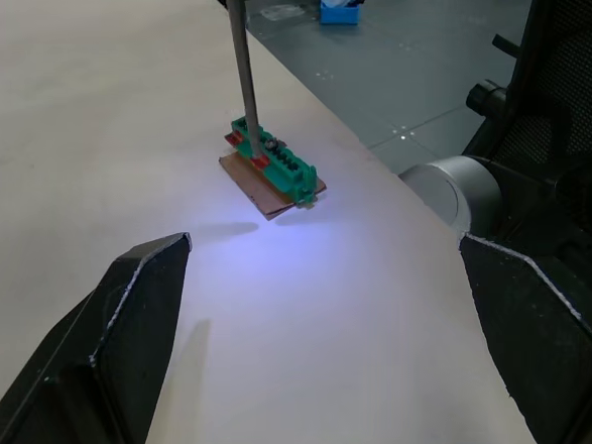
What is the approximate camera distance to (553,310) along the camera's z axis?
69 mm

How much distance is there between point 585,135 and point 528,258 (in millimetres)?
410

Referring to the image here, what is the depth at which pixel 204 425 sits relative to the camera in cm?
10.0

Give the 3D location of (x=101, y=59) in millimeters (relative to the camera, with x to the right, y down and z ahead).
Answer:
(-124, -104, 248)

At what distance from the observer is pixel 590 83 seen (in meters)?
0.367

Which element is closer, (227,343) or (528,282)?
(528,282)

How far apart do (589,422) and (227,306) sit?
93mm

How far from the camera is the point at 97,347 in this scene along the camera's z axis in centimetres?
6.0

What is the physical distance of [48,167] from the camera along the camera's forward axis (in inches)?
7.06

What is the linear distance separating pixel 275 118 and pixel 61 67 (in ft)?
0.504

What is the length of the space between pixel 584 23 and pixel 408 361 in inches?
15.60

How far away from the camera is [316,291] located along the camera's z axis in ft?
0.425

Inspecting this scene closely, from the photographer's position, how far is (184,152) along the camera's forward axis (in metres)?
0.182

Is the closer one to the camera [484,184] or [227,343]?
[227,343]

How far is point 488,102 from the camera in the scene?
0.483 m

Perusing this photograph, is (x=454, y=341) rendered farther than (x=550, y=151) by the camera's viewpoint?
No

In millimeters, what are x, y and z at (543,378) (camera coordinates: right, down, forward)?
(44, 28, 70)

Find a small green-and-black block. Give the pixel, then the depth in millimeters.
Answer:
(271, 168), 162 millimeters
